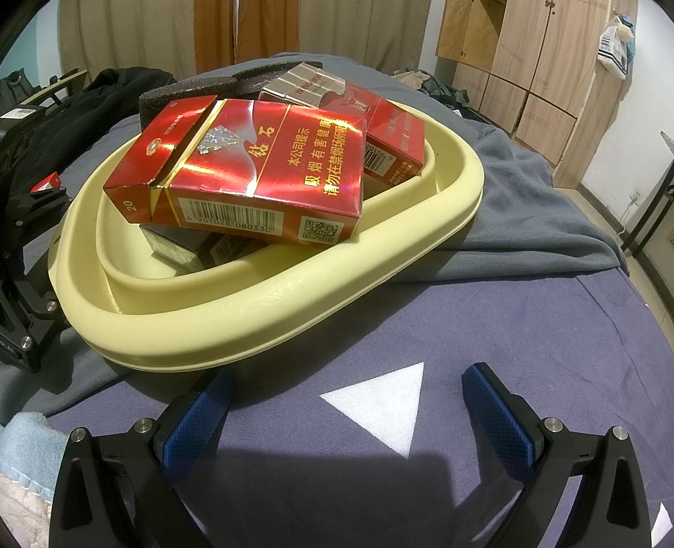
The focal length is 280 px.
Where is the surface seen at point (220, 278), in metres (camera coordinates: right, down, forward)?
(-0.037, 0.001, 0.084)

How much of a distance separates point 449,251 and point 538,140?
176.0 centimetres

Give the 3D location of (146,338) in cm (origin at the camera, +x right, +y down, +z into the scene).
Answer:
(-5.3, 1.8, 6.3)

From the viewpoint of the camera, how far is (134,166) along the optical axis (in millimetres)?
71

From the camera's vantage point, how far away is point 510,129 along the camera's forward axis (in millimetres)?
1370

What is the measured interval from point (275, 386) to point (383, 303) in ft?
0.201

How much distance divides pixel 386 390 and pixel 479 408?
39mm

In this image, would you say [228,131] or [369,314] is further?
[369,314]

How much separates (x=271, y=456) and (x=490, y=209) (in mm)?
177

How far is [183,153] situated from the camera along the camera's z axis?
75 mm

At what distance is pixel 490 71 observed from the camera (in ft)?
4.361

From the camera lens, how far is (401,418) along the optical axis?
99mm

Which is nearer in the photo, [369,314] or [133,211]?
[133,211]

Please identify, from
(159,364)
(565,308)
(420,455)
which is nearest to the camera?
(159,364)

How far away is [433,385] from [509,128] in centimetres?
192.0

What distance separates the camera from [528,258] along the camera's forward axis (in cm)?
13.6

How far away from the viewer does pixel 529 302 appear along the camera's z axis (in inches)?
4.97

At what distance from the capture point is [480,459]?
8.5 cm

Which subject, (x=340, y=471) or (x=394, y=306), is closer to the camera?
(x=340, y=471)

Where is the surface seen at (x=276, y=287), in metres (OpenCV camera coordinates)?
(-0.016, 0.004, 0.073)

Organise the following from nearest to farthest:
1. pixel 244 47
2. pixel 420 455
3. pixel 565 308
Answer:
1. pixel 420 455
2. pixel 565 308
3. pixel 244 47

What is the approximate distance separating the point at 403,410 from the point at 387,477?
0.029m

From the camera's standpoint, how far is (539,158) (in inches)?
7.52
